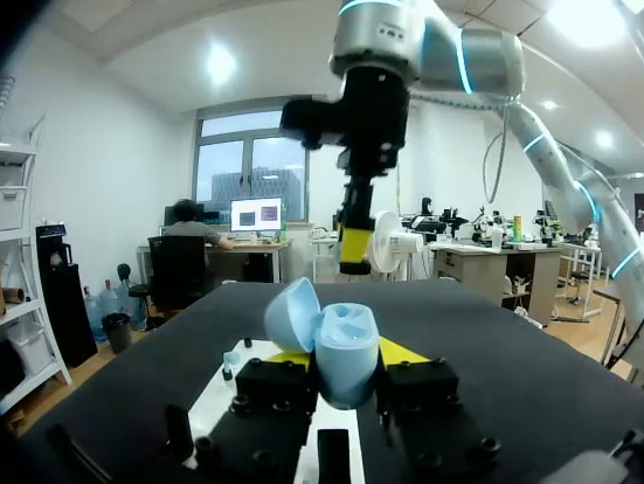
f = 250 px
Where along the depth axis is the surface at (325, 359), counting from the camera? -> Approx. 3.6 inches.
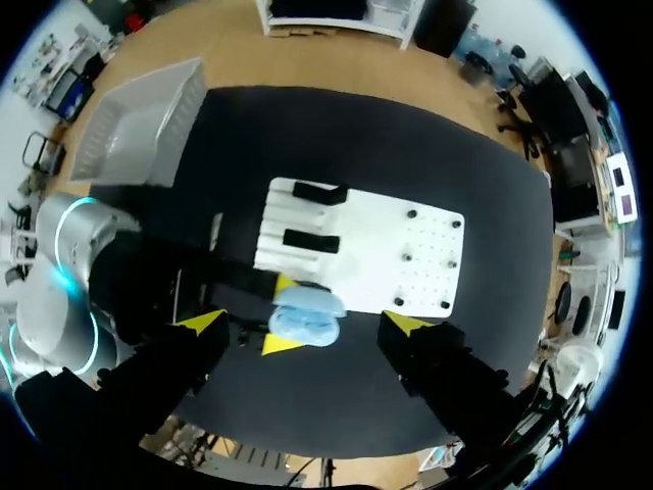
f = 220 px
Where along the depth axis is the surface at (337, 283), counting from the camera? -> Approx. 10.8 inches.
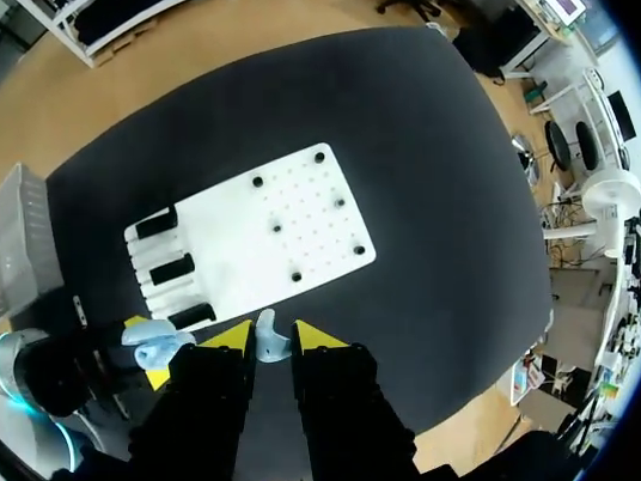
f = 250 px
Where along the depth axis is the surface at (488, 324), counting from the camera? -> Approx. 13.0 inches.
